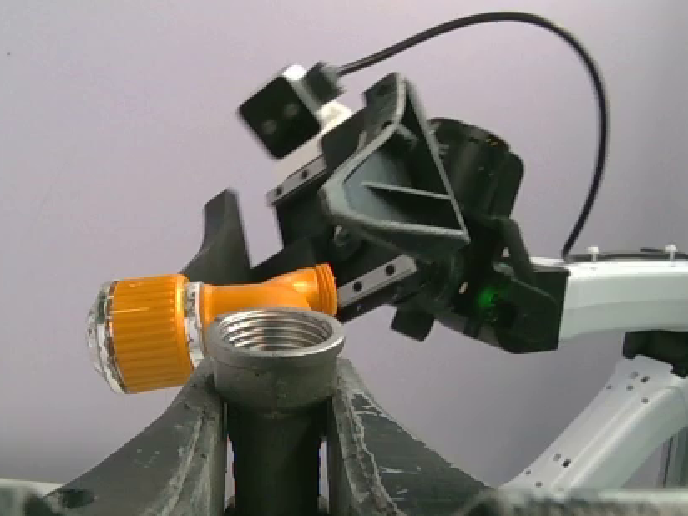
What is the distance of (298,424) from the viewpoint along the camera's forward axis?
4.59 inches

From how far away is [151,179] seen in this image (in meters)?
0.81

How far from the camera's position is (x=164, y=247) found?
825mm

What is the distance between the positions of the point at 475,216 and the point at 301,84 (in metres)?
0.13

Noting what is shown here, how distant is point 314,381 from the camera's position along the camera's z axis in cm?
11.6

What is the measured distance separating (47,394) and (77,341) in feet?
0.32

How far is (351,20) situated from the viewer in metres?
0.76

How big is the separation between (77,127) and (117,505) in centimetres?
82.4

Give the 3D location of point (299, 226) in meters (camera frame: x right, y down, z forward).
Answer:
(-0.026, -0.018, 0.380)

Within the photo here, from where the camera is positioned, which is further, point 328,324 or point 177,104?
point 177,104

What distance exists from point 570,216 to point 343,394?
2.363 feet

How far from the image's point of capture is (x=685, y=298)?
53.7cm

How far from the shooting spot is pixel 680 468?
805mm

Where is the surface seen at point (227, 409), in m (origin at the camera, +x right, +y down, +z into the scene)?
(-0.021, 0.028, 0.117)

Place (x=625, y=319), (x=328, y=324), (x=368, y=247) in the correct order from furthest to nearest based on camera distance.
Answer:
1. (x=625, y=319)
2. (x=368, y=247)
3. (x=328, y=324)

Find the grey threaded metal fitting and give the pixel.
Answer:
[276, 341]

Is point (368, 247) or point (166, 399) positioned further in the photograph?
point (166, 399)

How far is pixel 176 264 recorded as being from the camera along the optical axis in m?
0.83
